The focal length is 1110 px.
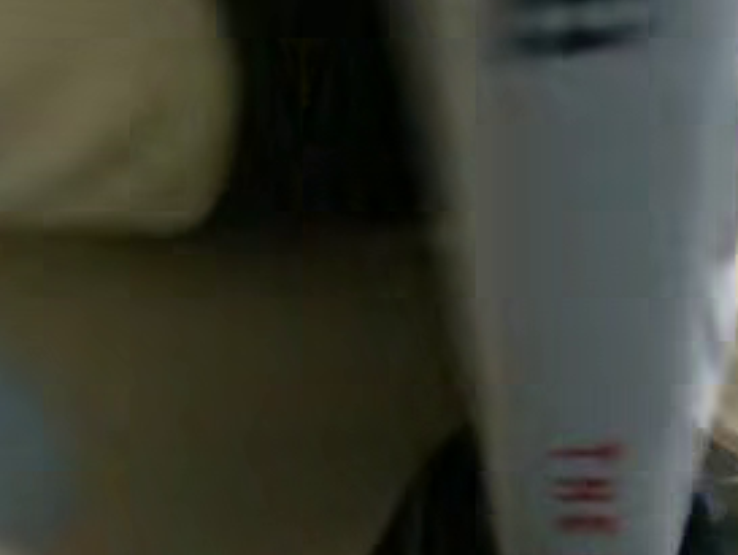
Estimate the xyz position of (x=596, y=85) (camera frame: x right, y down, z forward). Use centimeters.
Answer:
(1.0, -0.8, 4.6)

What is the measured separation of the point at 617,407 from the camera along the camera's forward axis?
0.057m

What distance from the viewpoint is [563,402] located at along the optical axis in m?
0.056

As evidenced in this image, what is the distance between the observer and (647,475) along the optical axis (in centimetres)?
6.5

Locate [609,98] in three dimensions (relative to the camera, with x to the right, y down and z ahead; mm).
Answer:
(10, -8, 47)

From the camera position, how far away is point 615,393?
0.184 feet

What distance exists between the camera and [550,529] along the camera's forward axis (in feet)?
0.219

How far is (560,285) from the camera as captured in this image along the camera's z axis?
5.1 centimetres

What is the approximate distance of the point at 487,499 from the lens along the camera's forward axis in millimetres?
68

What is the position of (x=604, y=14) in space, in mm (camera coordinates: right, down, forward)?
(9, -10, 44)

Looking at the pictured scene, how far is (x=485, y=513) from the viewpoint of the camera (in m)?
0.070

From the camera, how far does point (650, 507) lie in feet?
0.211
